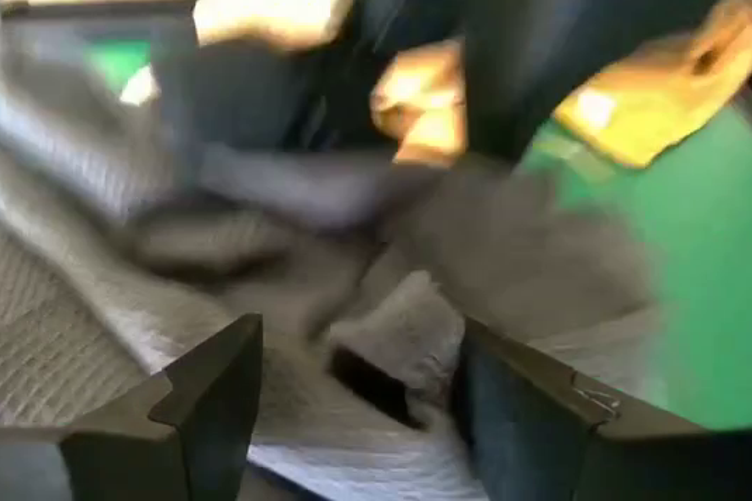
<question>how far from the yellow towel at (655, 94) are the gripper tips right now
Roughly is fine.</question>
<answer>Distance is 0.38 metres.</answer>
